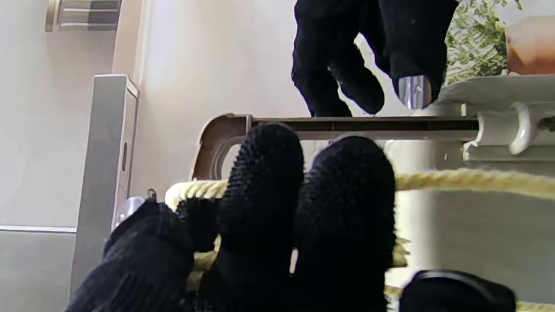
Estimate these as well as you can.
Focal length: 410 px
What is the depth value of the spot at pixel (45, 287)?
I'd say 0.437 metres.
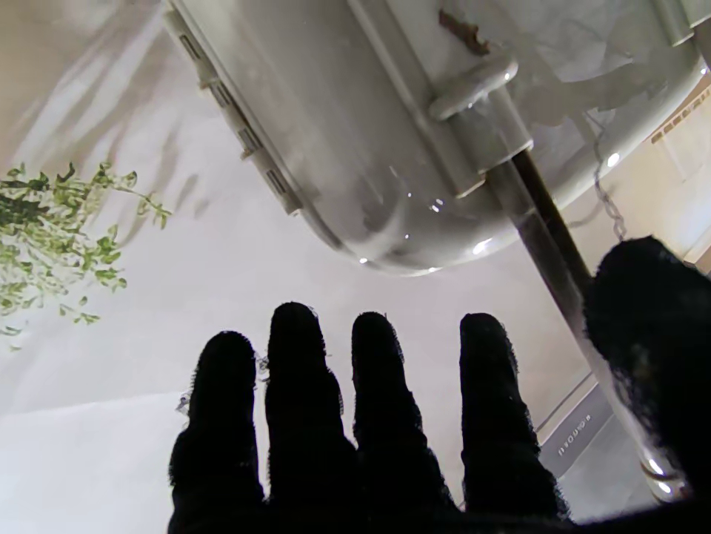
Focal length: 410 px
What is the depth value of the spot at pixel (475, 163)?
I'd say 0.108 metres.
